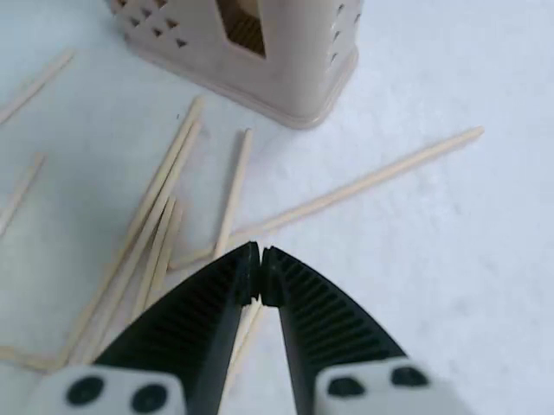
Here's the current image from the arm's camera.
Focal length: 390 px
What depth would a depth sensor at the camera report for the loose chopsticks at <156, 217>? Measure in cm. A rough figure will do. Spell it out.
twenty-three centimetres
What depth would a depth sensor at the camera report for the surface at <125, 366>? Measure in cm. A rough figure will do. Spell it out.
eight centimetres
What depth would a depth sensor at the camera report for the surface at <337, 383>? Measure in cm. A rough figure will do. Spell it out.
eight centimetres
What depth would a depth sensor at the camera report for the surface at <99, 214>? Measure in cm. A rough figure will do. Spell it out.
twenty-three centimetres
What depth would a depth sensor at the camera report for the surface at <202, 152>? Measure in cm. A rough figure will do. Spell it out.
twenty-four centimetres
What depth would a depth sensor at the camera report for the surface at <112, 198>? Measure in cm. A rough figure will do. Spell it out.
twenty-three centimetres
